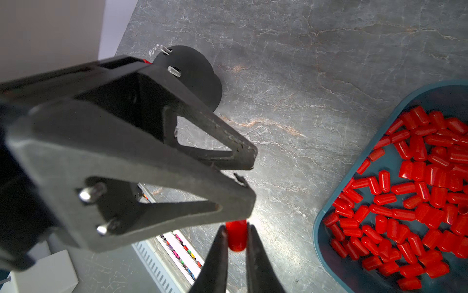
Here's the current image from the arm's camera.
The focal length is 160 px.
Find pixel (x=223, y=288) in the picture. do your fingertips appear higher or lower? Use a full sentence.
The fingertips are higher in the picture.
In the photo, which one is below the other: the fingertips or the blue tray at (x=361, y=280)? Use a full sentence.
The blue tray at (x=361, y=280) appears below the fingertips in the photo.
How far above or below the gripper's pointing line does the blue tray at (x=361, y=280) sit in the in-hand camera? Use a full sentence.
The gripper's vertical error to the blue tray, expressed in its own frame, is 0.158 m down.
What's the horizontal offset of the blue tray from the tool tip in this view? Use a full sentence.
The side offset from the fingertips to the blue tray works out to 0.164 m to the right.
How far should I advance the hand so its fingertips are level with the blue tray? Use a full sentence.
Depth-wise, along the approach, the blue tray lies in front of the fingers by 0.056 m.
